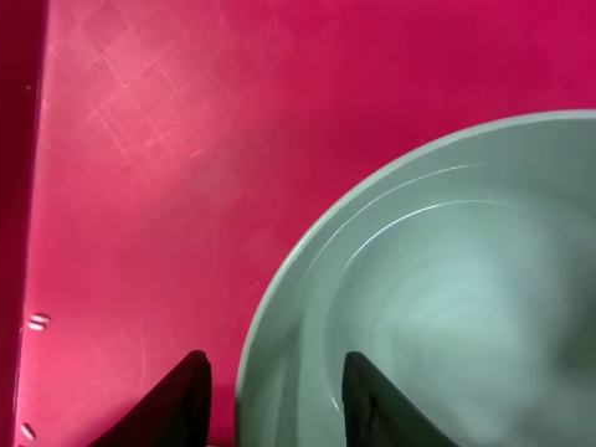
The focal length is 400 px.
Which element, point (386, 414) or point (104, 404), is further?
point (104, 404)

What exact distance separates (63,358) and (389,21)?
15.4cm

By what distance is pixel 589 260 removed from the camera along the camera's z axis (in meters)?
0.119

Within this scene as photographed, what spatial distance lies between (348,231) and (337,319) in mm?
29

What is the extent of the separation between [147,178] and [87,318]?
0.177ft

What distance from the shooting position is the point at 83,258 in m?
0.134

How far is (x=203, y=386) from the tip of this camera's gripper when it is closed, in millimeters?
17

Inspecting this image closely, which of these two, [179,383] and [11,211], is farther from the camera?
[11,211]

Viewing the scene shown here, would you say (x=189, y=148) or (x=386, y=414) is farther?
(x=189, y=148)

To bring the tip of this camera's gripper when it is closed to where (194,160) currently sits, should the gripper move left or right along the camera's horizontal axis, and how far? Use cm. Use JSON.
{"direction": "left", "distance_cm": 2.8}

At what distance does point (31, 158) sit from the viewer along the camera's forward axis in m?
0.131

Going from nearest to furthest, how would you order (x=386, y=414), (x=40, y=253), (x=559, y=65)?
(x=386, y=414) < (x=559, y=65) < (x=40, y=253)

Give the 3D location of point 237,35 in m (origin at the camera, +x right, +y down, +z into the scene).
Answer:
(-0.019, -0.057, 0.122)

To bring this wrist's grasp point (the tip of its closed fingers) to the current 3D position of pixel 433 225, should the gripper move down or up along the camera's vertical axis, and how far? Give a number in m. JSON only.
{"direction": "up", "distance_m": 0.034}

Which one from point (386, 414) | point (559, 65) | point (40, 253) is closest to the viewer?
point (386, 414)

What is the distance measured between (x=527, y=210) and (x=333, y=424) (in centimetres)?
8.6

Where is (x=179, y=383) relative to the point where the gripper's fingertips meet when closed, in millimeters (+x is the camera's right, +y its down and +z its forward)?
(-16, -5, -21)

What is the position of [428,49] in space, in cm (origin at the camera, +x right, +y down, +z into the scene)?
(3.7, -5.0, 11.7)

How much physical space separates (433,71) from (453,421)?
10.7 cm

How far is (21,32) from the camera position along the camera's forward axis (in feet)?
0.403

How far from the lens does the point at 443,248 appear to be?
12.4 centimetres

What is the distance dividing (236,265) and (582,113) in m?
0.099

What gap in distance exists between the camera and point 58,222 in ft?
0.437

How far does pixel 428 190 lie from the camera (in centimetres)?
11.8

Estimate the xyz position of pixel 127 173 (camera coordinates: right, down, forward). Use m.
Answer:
(-0.056, -0.017, 0.129)

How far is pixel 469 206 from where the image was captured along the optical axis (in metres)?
0.121

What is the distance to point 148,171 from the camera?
129 mm
